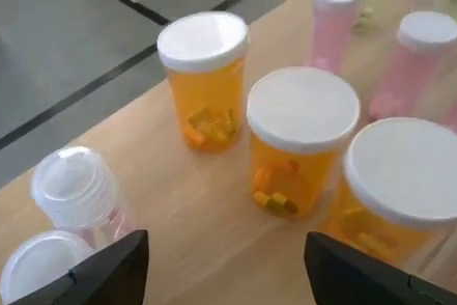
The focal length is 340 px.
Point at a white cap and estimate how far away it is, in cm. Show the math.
Location: (303, 103)
Opposite edges: (247, 110), (359, 110)
Span in the image = 359 - 247 = 112 px
Actual span: about 4.4 cm
Depth = focal length * actual span / span in the image = 340 * 4.4 / 112 = 13.4 cm
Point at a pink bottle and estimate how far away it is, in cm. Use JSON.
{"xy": [427, 34], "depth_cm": 16.4}
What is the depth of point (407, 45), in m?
0.169
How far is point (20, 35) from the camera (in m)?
2.093
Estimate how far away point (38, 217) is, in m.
0.194
